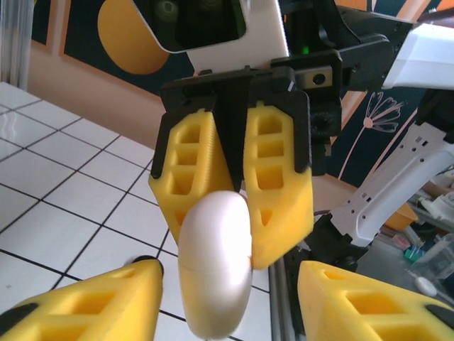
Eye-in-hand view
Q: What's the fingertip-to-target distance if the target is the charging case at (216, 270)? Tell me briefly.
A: The distance from the fingertips to the charging case at (216, 270) is 15mm.
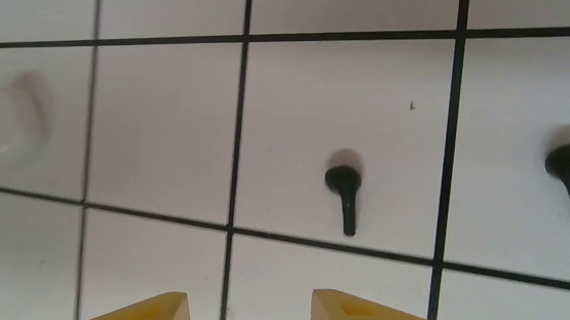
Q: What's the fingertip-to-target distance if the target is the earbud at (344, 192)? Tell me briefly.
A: The distance from the fingertips to the earbud at (344, 192) is 104mm.
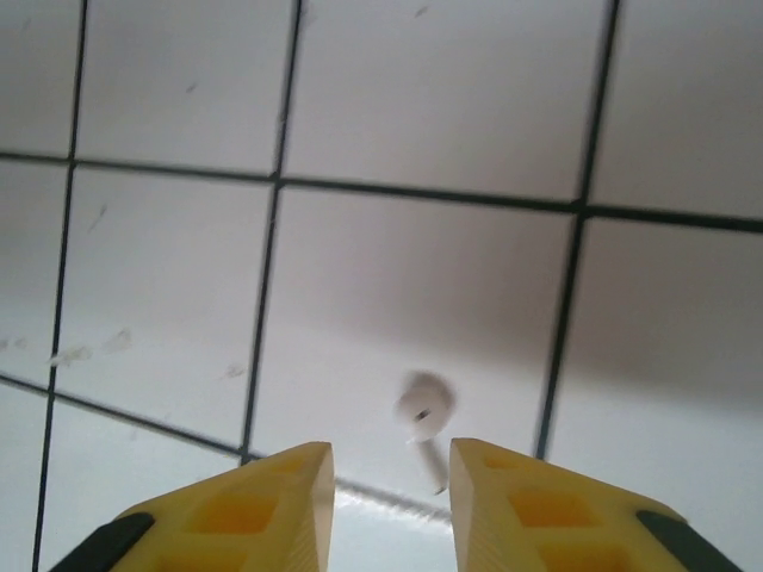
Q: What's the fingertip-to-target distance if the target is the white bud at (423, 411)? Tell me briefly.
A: The distance from the fingertips to the white bud at (423, 411) is 59mm.
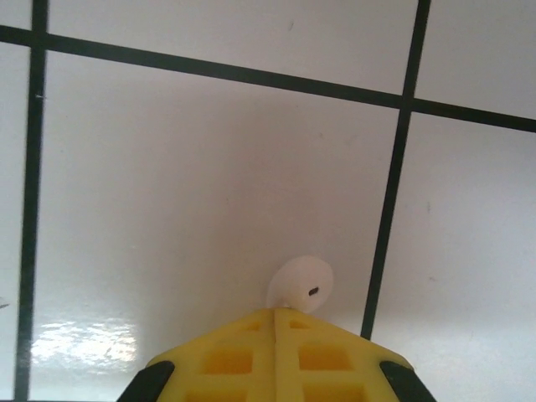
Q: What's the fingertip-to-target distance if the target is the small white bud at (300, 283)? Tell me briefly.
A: The distance from the fingertips to the small white bud at (300, 283) is 15mm.
